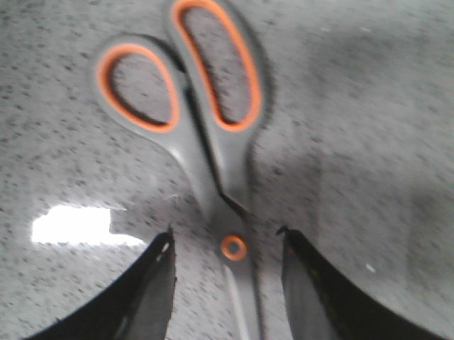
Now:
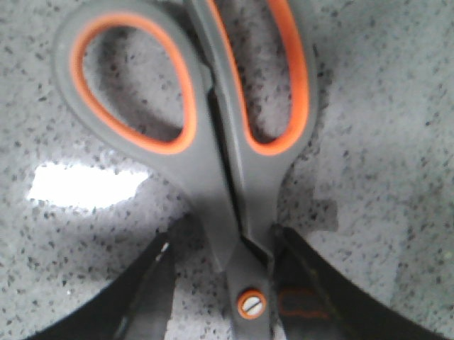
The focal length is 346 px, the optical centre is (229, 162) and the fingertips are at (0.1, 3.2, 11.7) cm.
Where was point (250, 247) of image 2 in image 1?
[228, 201]
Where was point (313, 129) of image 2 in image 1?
[265, 103]
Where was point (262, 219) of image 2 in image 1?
[234, 178]
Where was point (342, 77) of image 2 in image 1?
[284, 66]
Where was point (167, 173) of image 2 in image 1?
[163, 146]
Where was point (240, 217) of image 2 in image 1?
[216, 177]
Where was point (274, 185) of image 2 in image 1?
[242, 151]
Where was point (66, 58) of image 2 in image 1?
[94, 74]
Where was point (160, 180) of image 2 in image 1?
[159, 152]
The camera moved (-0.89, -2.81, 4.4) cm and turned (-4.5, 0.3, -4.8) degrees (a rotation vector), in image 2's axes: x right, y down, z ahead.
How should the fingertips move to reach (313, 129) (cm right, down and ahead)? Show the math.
Match in image 1: (265, 103)
Lens distortion: small
Without the rotation = (265, 103) rotated by (4.5, -0.3, 4.8) degrees = (270, 78)
Disparity in y = 78 − 129 = -51 px
Pixels from centre = 78 − 162 = -84 px
Depth = (focal length × move down − pixels from centre × move ahead) / disparity = (346 × (-2.81) − (-84) × 4.4) / (-51) = (-972.26 − (-369.6)) / (-51) = -602.66 / (-51) = 11.8 cm
Right of the camera = (x − centre x) × depth / focal length = (313 − 229) × 11.8 / 346 = 2.9 cm
Down from the camera = (y − centre y) × depth / focal length = (129 − 162) × 11.8 / 346 = -1.1 cm
From the fingertips = (right, down, depth) − fingertips = (2.9, -1.1, 11.8) − (0.1, 3.2, 11.7) = (2.8, -4.3, 0.1) cm
Would closing now pinch that exact spot? no
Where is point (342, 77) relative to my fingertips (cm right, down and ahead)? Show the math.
Match in image 1: (284, 66)
Lens distortion: small
Without the rotation = (284, 66) rotated by (4.5, -0.3, 4.8) degrees = (293, 41)
Disparity in x = 293 − 342 = -49 px
Pixels from centre = 293 − 229 = 64 px
Depth = (focal length × move right − pixels from centre × move ahead) / disparity = (346 × (-0.89) − 64 × 4.4) / (-49) = (-307.94 − 281.6) / (-49) = -589.54 / (-49) = 12.0 cm
Right of the camera = (x − centre x) × depth / focal length = (342 − 229) × 12.0 / 346 = 3.9 cm
Down from the camera = (y − centre y) × depth / focal length = (77 − 162) × 12.0 / 346 = -2.9 cm
From the fingertips = (right, down, depth) − fingertips = (3.9, -2.9, 12.0) − (0.1, 3.2, 11.7) = (3.8, -6.1, 0.3) cm
Would closing now pinch that exact spot? no
